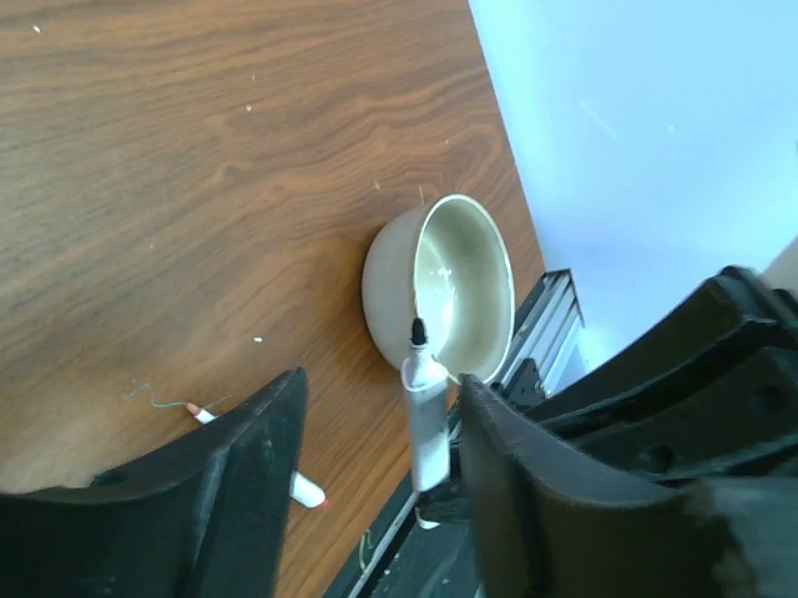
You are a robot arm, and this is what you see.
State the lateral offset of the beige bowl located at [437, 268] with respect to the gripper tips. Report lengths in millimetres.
right: 36
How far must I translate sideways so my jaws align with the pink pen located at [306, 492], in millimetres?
left: 52
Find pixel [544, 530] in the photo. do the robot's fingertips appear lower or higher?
higher
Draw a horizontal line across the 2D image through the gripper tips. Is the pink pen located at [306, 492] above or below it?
below
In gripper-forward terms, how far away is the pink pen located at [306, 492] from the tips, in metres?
0.029
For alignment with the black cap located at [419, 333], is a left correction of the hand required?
no
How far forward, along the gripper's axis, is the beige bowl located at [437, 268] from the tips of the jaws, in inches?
8.8
